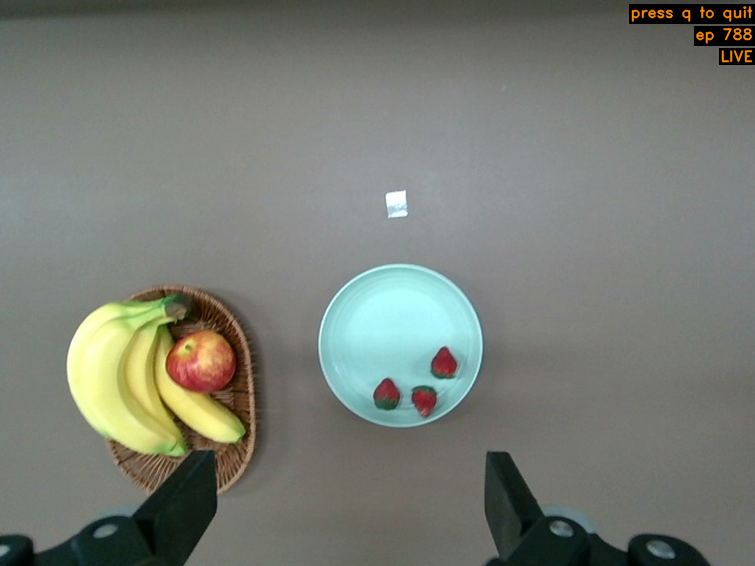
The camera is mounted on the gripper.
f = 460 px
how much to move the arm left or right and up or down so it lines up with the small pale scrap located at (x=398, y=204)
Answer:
right: 0.030 m; up: 0.129 m
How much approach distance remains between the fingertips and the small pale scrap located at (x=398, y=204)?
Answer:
approx. 0.408 m
